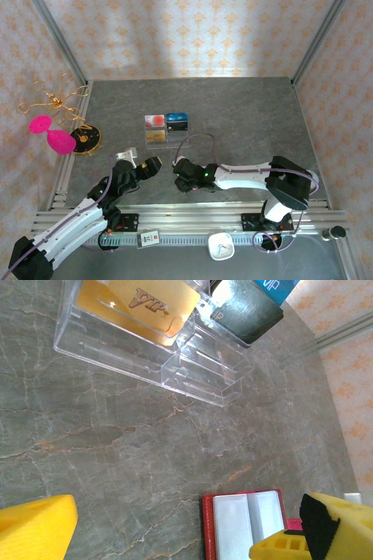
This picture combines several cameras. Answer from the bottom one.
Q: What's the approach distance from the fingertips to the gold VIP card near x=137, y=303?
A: About 13.1cm
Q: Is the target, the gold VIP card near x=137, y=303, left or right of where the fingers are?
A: Left
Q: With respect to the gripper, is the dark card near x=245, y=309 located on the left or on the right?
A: Right
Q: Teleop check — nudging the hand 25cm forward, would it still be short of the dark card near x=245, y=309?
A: No
